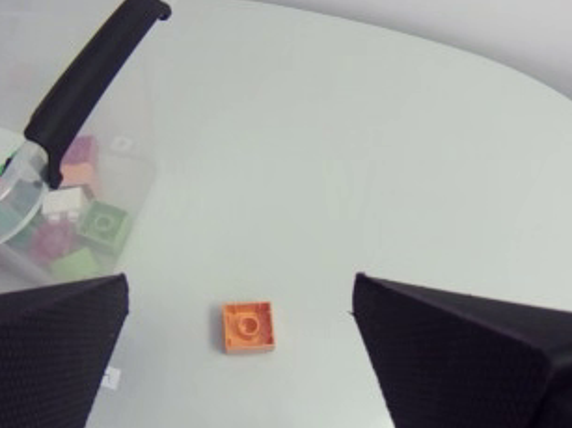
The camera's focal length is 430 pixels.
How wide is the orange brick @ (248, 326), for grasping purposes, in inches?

About 1.3 in

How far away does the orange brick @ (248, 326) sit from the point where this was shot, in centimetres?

About 27.3 cm

